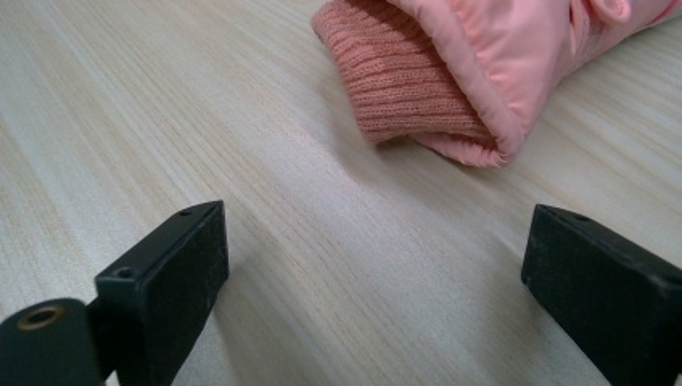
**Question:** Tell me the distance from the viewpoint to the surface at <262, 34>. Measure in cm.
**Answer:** Roughly 15.0 centimetres from the viewpoint.

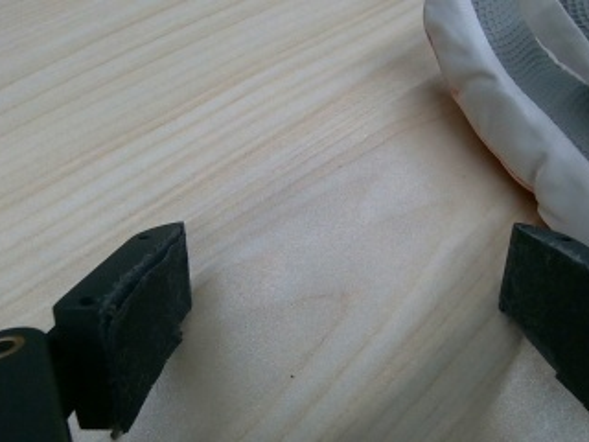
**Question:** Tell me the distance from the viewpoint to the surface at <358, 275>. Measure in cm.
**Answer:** Roughly 10.7 centimetres from the viewpoint.

